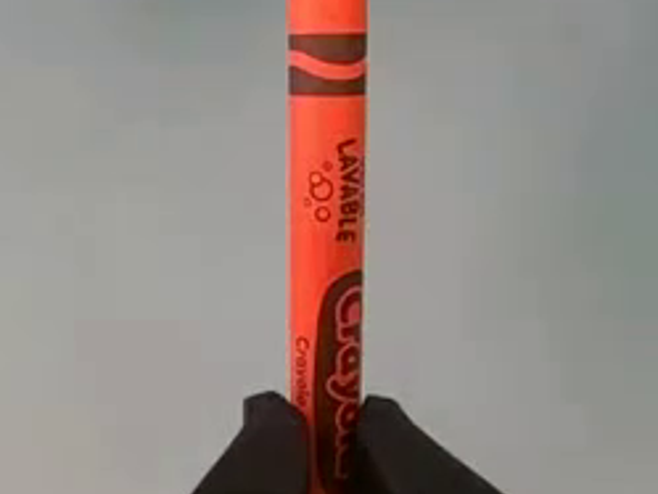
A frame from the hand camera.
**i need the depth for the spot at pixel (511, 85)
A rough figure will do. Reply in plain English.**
Somewhere near 0.17m.

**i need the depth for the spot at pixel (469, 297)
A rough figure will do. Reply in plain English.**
Somewhere near 0.18m.

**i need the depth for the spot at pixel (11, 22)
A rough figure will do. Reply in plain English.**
Somewhere near 0.22m.

